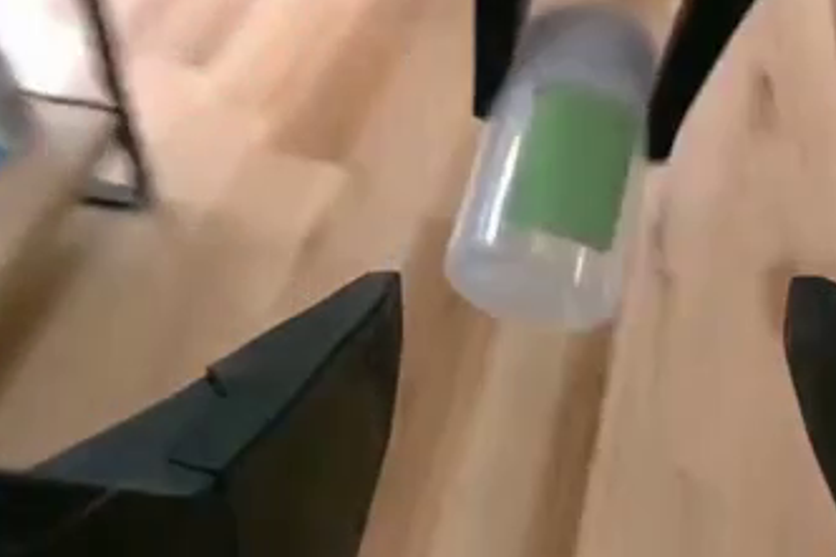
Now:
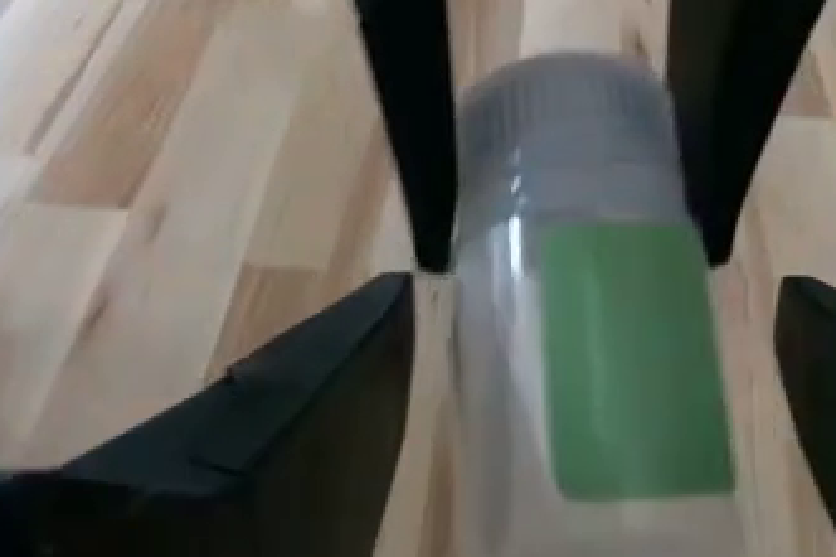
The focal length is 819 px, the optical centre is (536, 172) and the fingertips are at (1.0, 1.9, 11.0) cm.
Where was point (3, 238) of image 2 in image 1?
[247, 176]
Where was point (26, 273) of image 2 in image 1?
[263, 204]
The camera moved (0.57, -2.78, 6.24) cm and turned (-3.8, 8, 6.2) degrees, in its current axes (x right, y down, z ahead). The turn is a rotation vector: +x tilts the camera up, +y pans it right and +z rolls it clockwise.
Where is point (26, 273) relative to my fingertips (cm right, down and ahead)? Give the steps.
Same point in image 1: (263, 204)
Lens distortion: small
Without the rotation = (263, 204) rotated by (3.8, -8, -6.2) degrees = (132, 187)
Disparity in x = 132 - 26 = 106 px
Pixels from centre = 132 - 536 = -404 px
Depth = (focal length * move right - pixels from centre * move ahead) / disparity = (819 * 0.57 - (-404) * 6.24) / 106 = (466.83 - (-2520.96)) / 106 = 2987.79 / 106 = 28.2 cm
Right of the camera ~ -17.8 cm
Down from the camera ~ 3.5 cm
From the fingertips = (right, down, depth) - fingertips = (-17.8, 3.5, 28.2) - (1.0, 1.9, 11.0) = (-18.8, 1.6, 17.2) cm
Between the fingers? no
